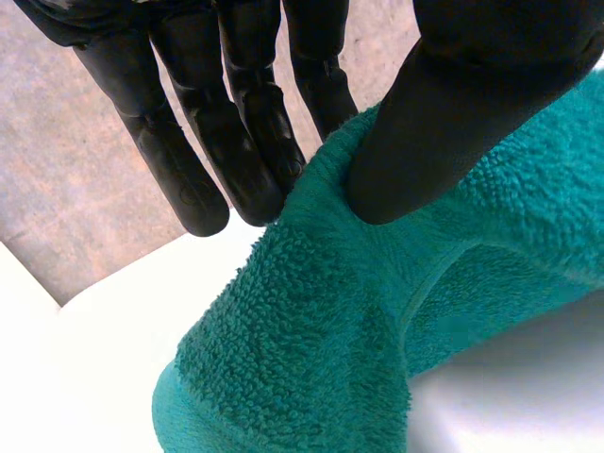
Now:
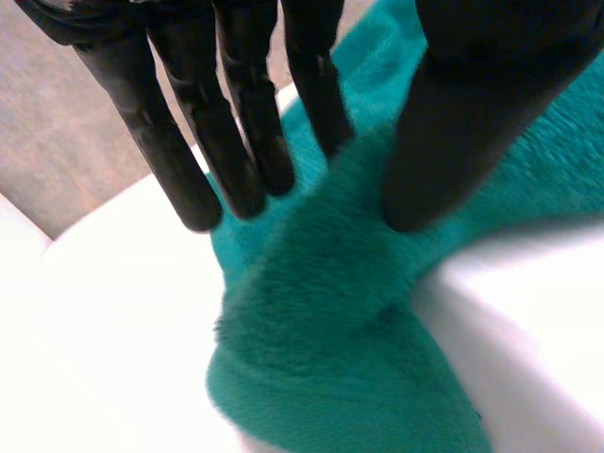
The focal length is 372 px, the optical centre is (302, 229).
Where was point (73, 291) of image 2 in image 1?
[75, 375]
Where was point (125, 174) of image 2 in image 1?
[132, 249]
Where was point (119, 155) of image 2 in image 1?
[129, 233]
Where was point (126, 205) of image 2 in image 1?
[131, 284]
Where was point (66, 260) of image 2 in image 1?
[72, 335]
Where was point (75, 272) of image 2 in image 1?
[79, 353]
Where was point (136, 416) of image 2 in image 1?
out of view
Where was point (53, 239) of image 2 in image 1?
[61, 305]
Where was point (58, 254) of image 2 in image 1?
[65, 325]
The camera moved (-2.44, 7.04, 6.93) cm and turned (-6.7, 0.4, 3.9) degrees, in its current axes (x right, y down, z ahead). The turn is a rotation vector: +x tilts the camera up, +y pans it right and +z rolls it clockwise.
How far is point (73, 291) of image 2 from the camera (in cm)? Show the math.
Same point in image 1: (75, 375)
Lens distortion: small
Without the rotation = (75, 375) rotated by (6.7, -0.4, -3.9) degrees = (89, 342)
Parallax in y = 342 − 291 = 51 px
Pixels from centre = 342 − 229 = 113 px
Depth = (focal length × move down − pixels from centre × move ahead) ÷ parallax = (372 × 7.04 − 113 × 6.93) ÷ 51 = (2618.88 − 783.09) ÷ 51 = 1835.79 ÷ 51 = 36.0 cm
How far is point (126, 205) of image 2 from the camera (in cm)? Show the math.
Same point in image 1: (131, 284)
Lens distortion: small
Without the rotation = (131, 284) rotated by (6.7, -0.4, -3.9) degrees = (133, 252)
Parallax in y = 252 − 205 = 47 px
Pixels from centre = 252 − 229 = 23 px
Depth = (focal length × move down − pixels from centre × move ahead) ÷ parallax = (372 × 7.04 − 23 × 6.93) ÷ 47 = (2618.88 − 159.39) ÷ 47 = 2459.49 ÷ 47 = 52.3 cm
